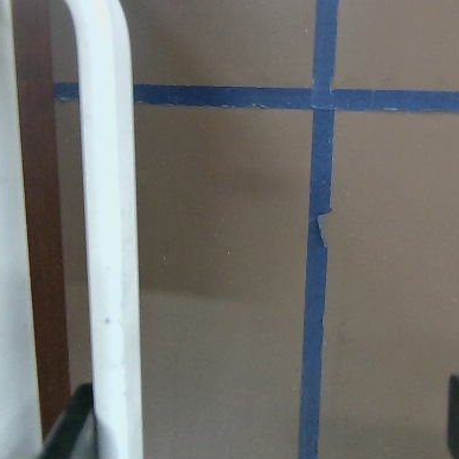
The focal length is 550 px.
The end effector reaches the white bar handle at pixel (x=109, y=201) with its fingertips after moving four centimetres left, six centimetres up and two centimetres back.
